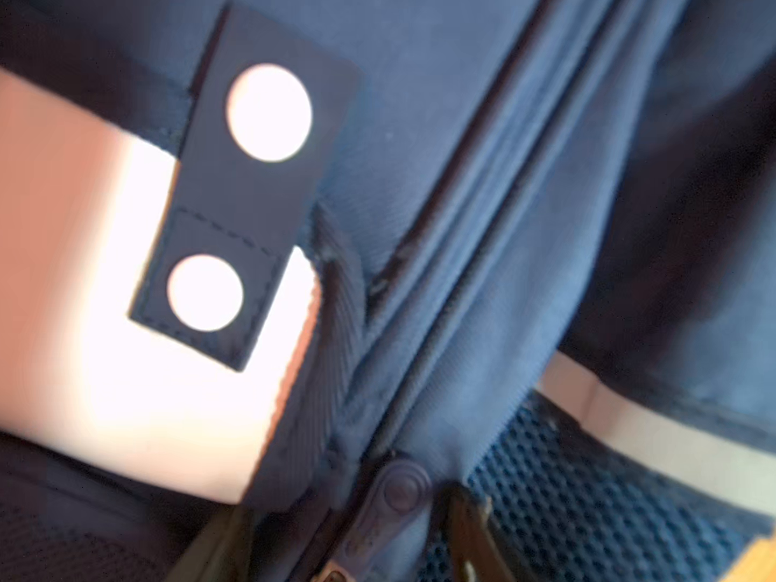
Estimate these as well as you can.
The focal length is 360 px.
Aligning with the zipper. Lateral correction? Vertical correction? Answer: Right 1.6 cm; up 1.3 cm
